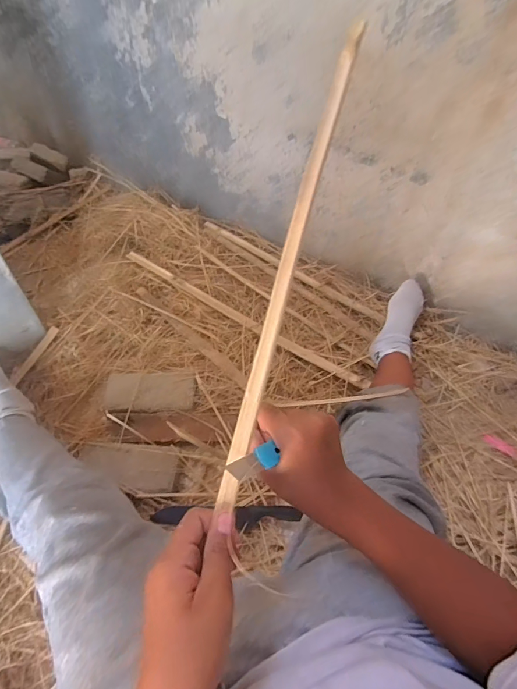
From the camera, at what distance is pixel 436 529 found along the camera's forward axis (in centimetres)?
52.8

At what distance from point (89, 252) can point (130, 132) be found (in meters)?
0.44

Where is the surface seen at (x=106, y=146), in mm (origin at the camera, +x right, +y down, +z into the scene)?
(-570, -745, 1412)

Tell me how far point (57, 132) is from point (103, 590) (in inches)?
66.92

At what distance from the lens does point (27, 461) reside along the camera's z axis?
654mm

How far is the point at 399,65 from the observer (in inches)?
29.91

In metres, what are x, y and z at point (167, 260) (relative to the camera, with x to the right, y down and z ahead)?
(-0.284, -0.264, 1.180)

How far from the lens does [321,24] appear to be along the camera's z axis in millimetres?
795

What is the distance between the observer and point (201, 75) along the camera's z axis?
3.340 ft

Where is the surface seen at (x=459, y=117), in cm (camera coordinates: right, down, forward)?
(40.5, -45.7, 75.8)

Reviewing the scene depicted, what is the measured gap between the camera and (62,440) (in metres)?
0.81

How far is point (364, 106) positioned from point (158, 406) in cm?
83.0

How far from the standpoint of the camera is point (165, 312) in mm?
1029

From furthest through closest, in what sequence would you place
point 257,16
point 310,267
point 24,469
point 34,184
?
point 34,184, point 310,267, point 257,16, point 24,469

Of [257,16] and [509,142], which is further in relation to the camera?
[257,16]

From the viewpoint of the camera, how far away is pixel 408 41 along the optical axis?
730 mm

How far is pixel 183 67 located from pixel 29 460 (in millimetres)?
1050

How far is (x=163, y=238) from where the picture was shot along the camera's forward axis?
3.974 feet

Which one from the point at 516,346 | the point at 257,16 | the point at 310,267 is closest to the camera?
the point at 257,16

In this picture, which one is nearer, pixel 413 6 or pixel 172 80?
pixel 413 6

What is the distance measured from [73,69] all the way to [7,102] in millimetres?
479

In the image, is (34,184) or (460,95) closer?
(460,95)

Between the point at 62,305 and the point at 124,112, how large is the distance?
0.69m
